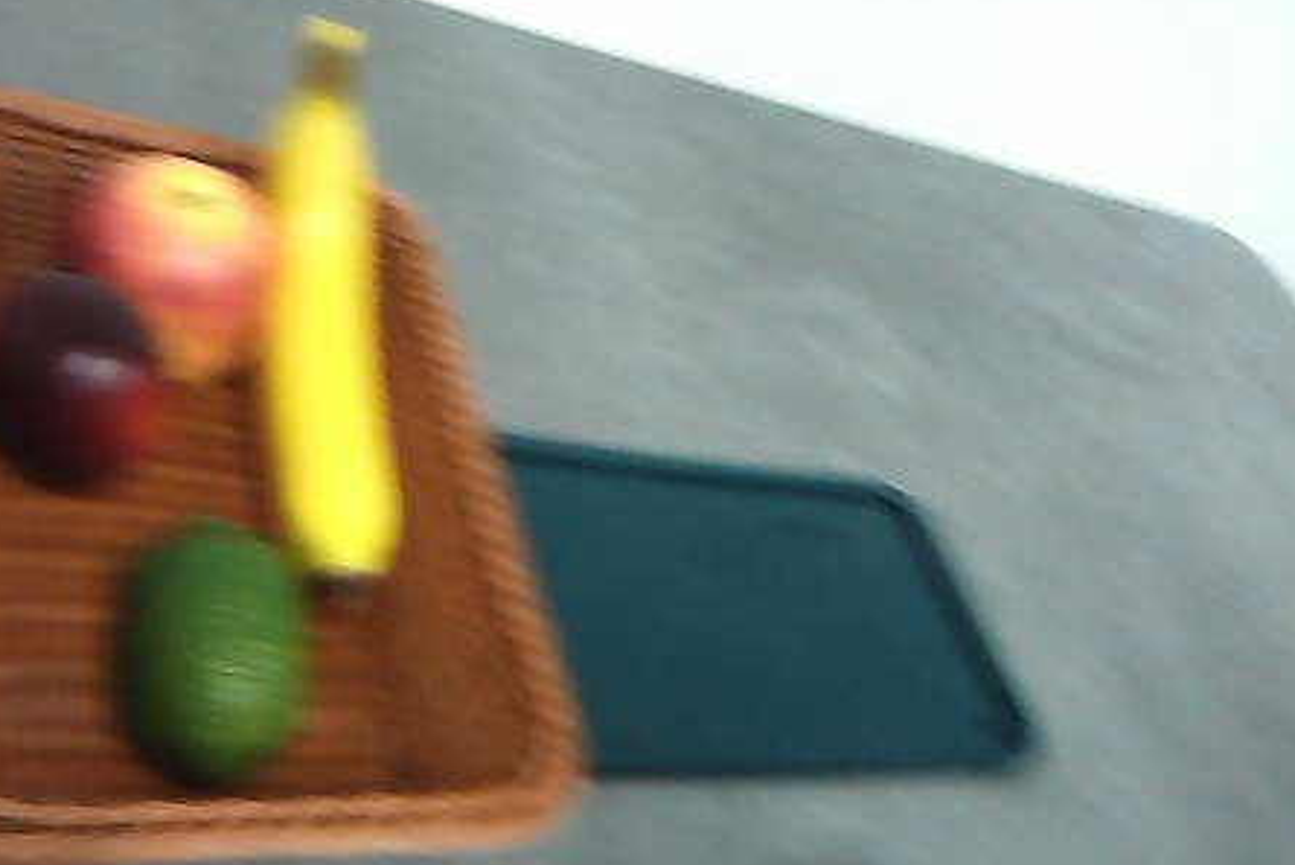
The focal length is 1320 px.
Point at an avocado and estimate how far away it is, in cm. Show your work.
Pixel: (213, 621)
Opposite edges: (120, 652), (307, 652)
Size in pixels = 307 - 120 = 187 px
Actual size ~ 5.2 cm
Depth = focal length * actual size / size in pixels = 1320 * 5.2 / 187 = 36.7 cm
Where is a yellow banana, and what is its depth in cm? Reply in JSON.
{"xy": [330, 412], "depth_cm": 44.9}
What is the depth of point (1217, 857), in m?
0.595
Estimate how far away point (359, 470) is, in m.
0.439
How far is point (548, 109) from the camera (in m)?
0.753
